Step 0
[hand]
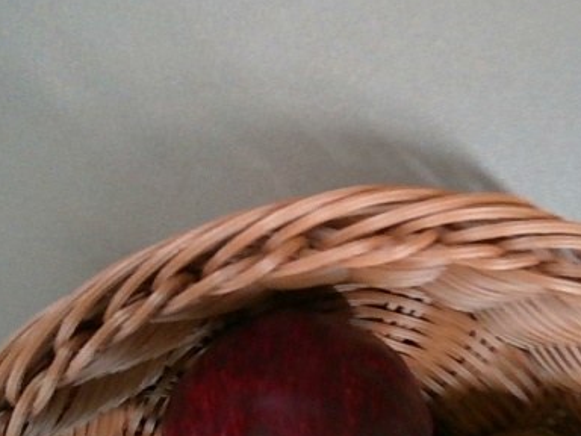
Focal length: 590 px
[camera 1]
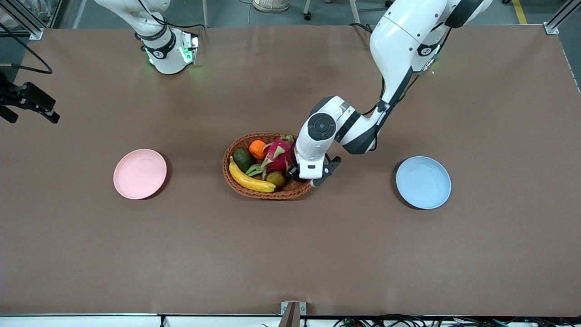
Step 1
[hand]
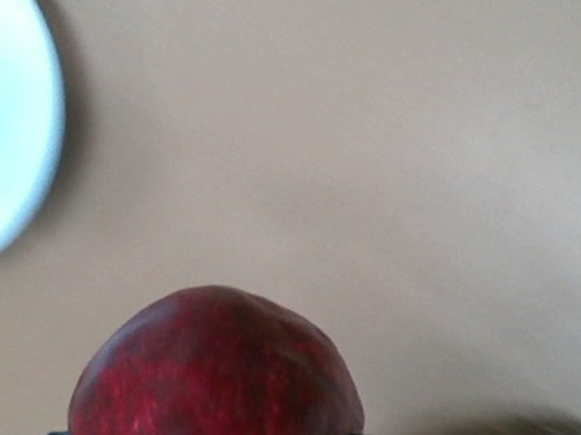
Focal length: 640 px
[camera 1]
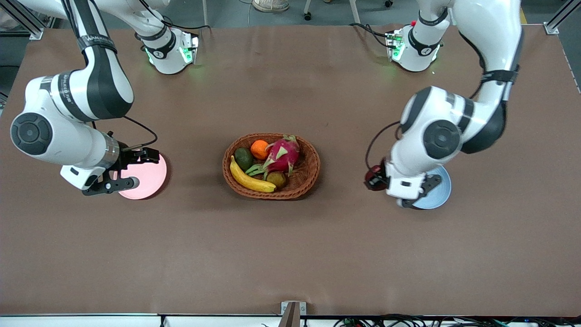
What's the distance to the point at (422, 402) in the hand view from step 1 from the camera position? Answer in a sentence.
I'd say 38.5 cm.

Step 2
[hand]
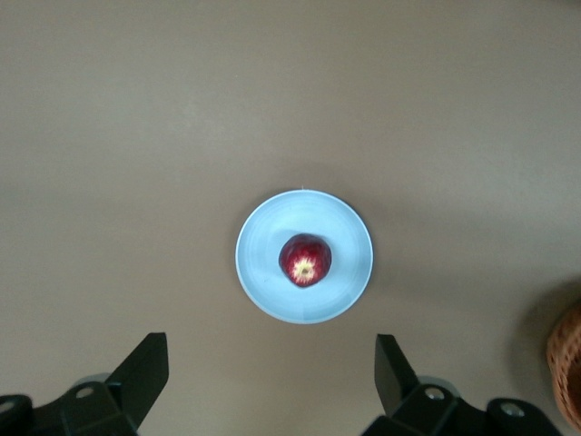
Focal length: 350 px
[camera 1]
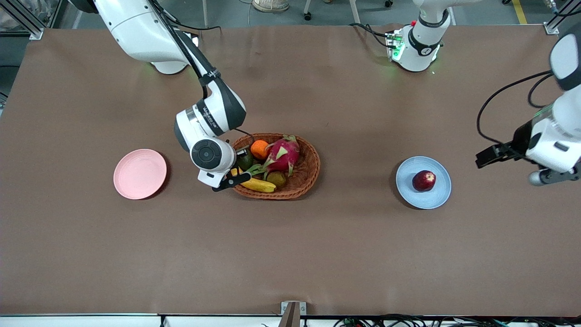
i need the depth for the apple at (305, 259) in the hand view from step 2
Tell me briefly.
45.5 cm, roughly.

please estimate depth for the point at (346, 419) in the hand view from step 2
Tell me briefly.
58.3 cm.

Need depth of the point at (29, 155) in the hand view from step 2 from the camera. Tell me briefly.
Roughly 52.6 cm from the viewpoint.

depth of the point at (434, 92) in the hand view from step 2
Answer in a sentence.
The camera is 49.5 cm from the point at (434, 92) in the hand view from step 2.

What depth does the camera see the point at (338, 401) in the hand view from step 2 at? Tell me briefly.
About 57.8 cm from the camera.

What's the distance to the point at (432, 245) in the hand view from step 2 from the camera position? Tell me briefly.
Maybe 53.1 cm.

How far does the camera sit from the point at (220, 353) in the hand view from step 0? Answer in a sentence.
The camera is 13.9 cm from the point at (220, 353) in the hand view from step 0.

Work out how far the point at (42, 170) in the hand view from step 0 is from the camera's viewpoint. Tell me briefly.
19.2 cm or so.

